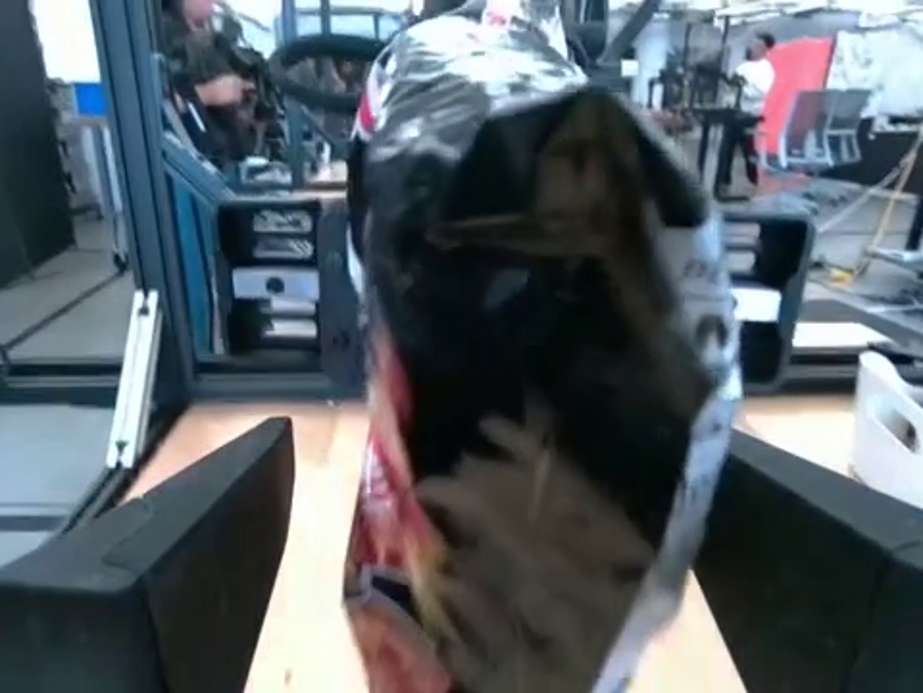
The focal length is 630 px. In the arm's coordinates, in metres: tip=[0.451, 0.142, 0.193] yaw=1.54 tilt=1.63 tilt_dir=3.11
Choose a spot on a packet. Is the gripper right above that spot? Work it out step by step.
Packet: at (541, 385)
Going straight down, the gripper lands: below the picture
Gap right in the picture ≈ 0.004 m
Gap up in the picture ≈ -0.035 m (measured in the arm's xy plane; from this camera angle, the point appears above the landing spot)
Picture right, in the arm's axes = (cos(yaw), sin(yaw)) = (cos(1.54), sin(1.54)) = (0.031, 1.000)
Picture up, in the arm's axes = (-sin(yaw), cos(yaw)) = (-1.000, 0.031)
Move = gap right * picture right + gap up * picture up = 0.004 * (0.031, 1.000) + (-0.035) * (-1.000, 0.031) = (0.035, 0.003) m
Target = tip + move = (0.451, 0.142) + (0.035, 0.003) = (0.486, 0.145) m
Distance to move = sqrt(0.035^2 + 0.003^2) = 0.035 m
Lined up (within 0.02 m)? 0.035 >= 0.02, so no
